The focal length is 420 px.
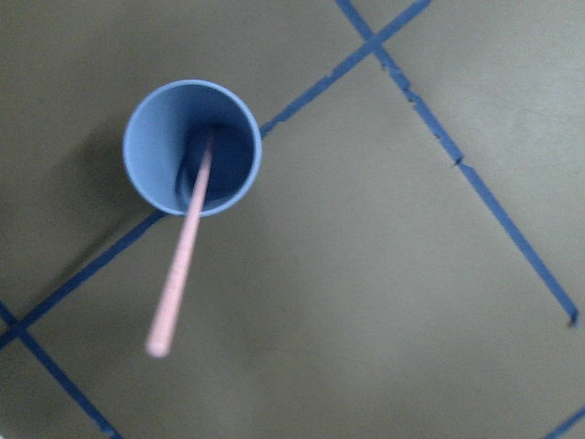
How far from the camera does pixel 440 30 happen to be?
365 millimetres

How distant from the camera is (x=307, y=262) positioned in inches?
14.97

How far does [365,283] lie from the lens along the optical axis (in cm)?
38.4

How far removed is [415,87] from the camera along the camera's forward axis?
1.207ft

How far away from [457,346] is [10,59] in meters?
0.467

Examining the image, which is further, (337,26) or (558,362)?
(558,362)

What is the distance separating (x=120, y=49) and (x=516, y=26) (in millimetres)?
343

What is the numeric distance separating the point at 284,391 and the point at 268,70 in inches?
11.39

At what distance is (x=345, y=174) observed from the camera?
1.221 feet

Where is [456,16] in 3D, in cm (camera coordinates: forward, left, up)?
(36.5, -14.1, 17.5)

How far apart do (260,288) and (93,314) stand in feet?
0.492

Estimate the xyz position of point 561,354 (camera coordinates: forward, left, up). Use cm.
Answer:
(39.7, -25.3, -12.8)

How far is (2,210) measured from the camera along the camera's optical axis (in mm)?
366

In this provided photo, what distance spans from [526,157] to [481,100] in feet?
0.218

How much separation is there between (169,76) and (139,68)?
0.026 metres

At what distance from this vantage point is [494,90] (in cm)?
37.2

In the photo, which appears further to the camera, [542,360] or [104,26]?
[542,360]

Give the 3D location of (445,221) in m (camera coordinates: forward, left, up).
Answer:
(0.380, -0.137, -0.003)

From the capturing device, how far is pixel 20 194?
0.365m

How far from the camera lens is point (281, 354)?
388 millimetres
